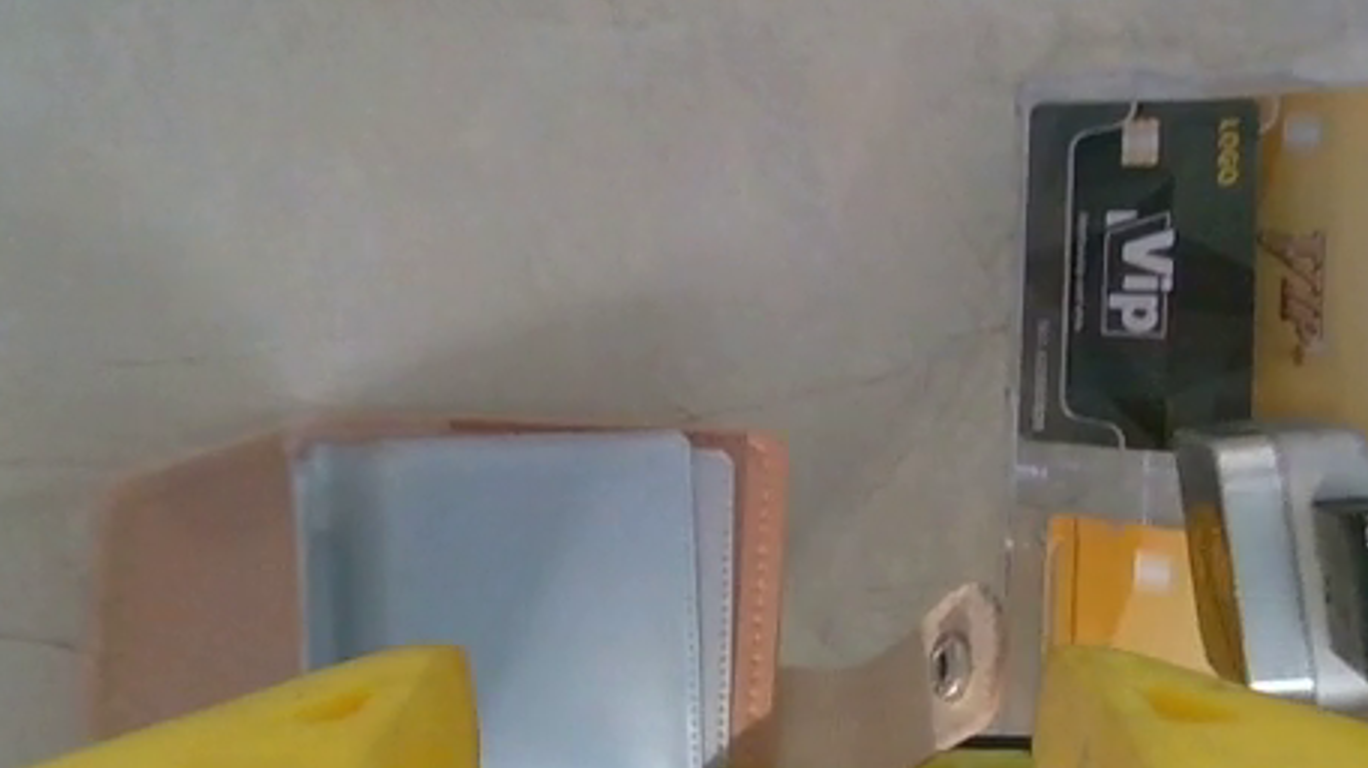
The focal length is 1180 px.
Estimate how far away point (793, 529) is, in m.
0.26
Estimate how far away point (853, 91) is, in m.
0.27
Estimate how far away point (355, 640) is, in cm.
18.5
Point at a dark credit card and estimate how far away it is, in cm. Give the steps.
Position in the image: (1141, 193)
Edge pixels: (1135, 445), (1142, 103)
Apparent size = sqrt((1142 - 1135)^2 + (445 - 103)^2) = 342 px
Physical size ≈ 8.3 cm
Depth = focal length * physical size / apparent size = 1180 * 8.3 / 342 = 28.6 cm
